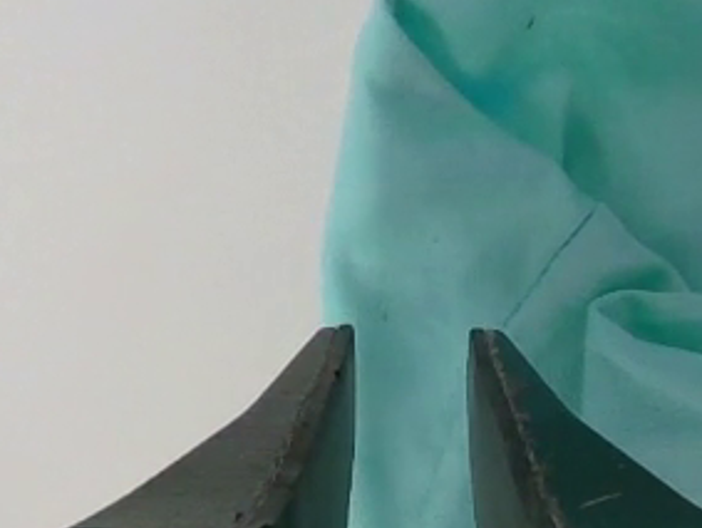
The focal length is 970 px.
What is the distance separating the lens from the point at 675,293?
0.17m

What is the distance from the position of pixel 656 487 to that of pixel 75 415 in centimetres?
19.3

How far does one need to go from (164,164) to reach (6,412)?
82 mm

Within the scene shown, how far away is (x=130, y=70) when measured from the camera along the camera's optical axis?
0.839 ft

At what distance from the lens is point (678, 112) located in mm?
175

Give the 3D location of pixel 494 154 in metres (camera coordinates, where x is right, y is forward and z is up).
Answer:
(0.025, 0.173, 0.020)

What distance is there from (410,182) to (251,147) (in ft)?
0.24

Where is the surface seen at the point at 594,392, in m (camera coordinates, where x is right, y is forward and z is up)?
(0.044, 0.174, -0.022)

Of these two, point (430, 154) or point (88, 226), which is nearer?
point (430, 154)

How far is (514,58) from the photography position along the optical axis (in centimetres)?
17.3

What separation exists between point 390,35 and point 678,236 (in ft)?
0.20

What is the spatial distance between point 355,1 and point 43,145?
0.320 ft

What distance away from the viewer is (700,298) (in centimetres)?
16.9

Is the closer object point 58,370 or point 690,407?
point 690,407

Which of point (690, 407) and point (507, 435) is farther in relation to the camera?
point (690, 407)

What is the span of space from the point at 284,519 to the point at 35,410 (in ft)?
0.64

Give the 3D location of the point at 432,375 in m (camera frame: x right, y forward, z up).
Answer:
(0.014, 0.173, -0.019)

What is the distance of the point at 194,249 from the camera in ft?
0.79

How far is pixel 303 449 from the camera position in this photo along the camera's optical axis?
97 millimetres

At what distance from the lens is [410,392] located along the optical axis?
0.17 m

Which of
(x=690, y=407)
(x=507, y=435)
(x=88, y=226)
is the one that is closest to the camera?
(x=507, y=435)

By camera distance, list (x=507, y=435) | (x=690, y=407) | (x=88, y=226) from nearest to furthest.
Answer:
(x=507, y=435) → (x=690, y=407) → (x=88, y=226)

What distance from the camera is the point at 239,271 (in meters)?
0.23
